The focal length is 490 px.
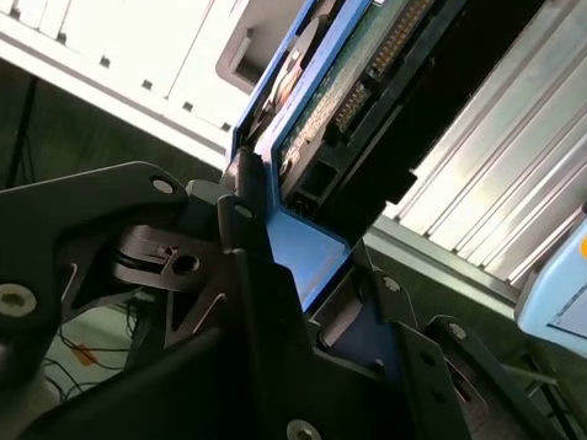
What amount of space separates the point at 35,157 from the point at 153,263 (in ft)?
4.489

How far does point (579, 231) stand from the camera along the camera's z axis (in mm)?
487

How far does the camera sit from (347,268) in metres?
0.138

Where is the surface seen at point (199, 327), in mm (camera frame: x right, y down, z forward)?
(-19, 22, 95)

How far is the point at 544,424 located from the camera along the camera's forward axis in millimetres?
105

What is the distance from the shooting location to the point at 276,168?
0.151 m

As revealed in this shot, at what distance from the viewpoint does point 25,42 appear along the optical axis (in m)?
0.402

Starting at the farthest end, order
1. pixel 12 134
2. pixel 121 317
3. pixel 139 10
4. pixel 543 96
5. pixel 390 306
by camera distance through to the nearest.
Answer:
pixel 121 317
pixel 12 134
pixel 543 96
pixel 139 10
pixel 390 306

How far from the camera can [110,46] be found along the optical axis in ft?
1.347

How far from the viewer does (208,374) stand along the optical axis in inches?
2.89

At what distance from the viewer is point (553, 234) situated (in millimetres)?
534

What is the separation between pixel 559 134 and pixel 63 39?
45.8 cm

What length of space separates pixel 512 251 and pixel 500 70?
19.8 centimetres

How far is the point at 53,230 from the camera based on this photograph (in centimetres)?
8.0

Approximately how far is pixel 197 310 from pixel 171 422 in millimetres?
38

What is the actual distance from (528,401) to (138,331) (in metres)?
1.282

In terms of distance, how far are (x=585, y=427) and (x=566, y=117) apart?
1.413 metres

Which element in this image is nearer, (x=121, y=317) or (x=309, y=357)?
(x=309, y=357)

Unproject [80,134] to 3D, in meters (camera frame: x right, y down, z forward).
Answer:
(-0.566, -0.228, 1.263)

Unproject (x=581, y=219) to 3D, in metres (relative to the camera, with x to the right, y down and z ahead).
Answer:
(0.280, 0.000, 0.495)

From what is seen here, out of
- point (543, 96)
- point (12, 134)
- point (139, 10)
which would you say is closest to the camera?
point (139, 10)

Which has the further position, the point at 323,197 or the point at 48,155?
the point at 48,155
